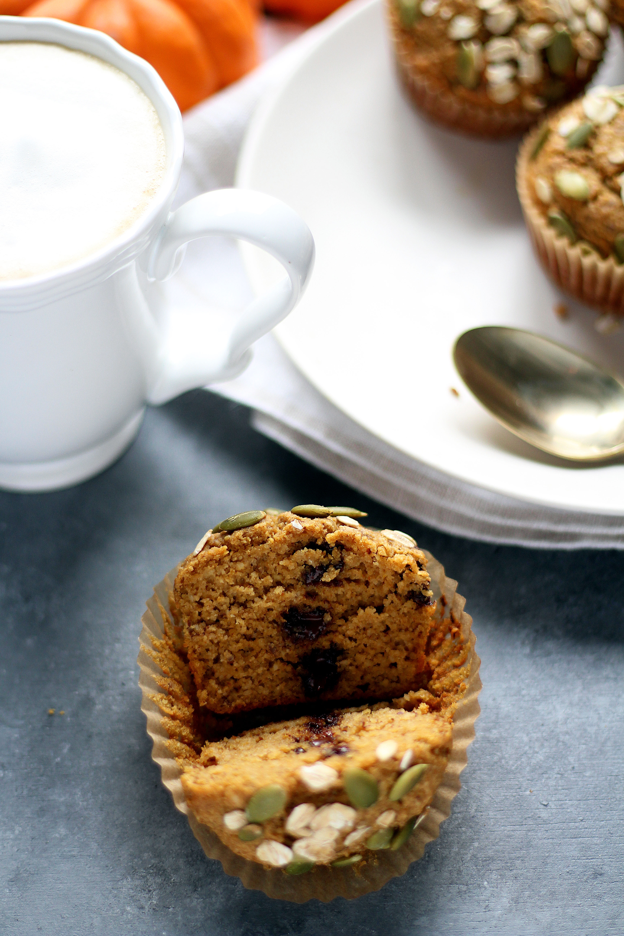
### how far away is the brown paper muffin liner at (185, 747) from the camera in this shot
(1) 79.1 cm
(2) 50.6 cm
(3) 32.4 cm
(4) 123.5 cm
(3)

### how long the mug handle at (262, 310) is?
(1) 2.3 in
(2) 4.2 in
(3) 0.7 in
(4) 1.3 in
(1)

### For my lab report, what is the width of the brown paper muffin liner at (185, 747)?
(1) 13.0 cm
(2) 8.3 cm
(2)

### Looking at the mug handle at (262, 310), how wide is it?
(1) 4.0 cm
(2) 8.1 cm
(1)

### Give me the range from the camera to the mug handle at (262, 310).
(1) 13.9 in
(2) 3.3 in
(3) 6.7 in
(1)

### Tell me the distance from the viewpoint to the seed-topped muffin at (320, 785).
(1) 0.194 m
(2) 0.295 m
(2)

